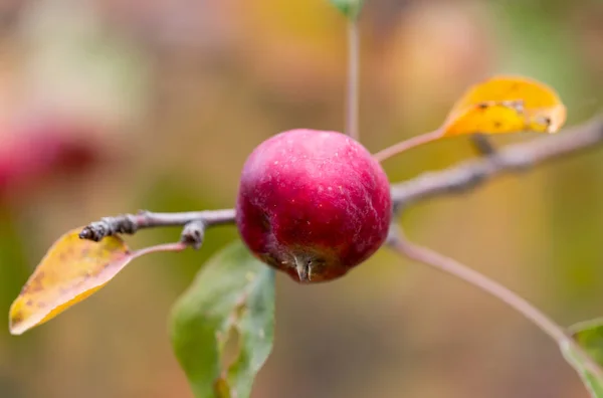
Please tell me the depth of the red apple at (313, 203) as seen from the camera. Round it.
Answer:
Approx. 27 centimetres
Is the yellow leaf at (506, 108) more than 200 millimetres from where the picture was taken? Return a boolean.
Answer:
True
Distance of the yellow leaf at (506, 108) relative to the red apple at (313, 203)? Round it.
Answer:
Approx. 8 centimetres
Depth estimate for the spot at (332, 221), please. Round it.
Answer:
Approx. 27 centimetres
